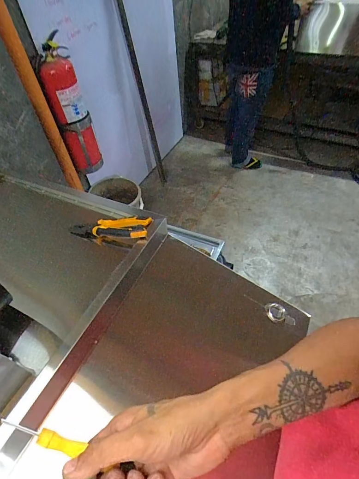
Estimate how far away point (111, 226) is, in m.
0.54
